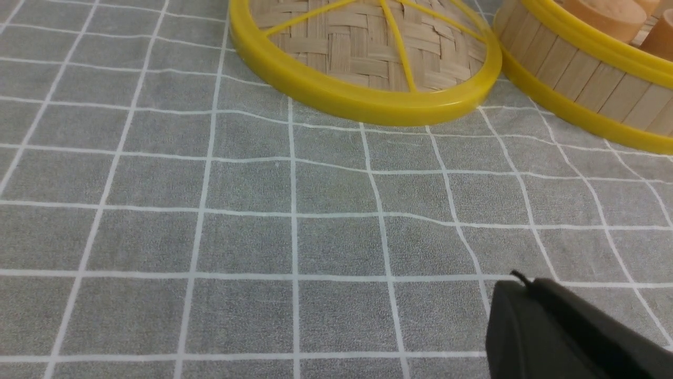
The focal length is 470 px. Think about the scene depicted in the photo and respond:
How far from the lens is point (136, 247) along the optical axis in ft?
0.753

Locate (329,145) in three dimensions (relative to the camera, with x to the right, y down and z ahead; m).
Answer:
(-0.006, -0.033, 0.305)

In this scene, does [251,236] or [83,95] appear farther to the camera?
[83,95]

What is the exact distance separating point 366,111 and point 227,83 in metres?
0.097

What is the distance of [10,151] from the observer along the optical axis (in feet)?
0.835

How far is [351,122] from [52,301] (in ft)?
0.666

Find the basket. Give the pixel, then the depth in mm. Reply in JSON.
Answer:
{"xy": [583, 73], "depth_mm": 357}

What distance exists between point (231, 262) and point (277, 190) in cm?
5.5

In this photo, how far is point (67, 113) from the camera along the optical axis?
0.281m

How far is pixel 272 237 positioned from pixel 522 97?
258 millimetres

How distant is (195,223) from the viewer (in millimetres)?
244

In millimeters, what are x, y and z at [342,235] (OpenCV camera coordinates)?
(2, 22, 258)

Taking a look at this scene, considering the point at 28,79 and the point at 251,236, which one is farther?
the point at 28,79

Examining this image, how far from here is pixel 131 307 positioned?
209 millimetres

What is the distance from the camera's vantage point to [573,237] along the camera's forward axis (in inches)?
11.42

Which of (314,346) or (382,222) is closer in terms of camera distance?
(314,346)

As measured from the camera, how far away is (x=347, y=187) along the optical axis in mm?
283

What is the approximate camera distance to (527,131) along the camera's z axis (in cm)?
36.0

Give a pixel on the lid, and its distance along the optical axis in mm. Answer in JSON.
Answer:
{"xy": [363, 53], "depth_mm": 342}
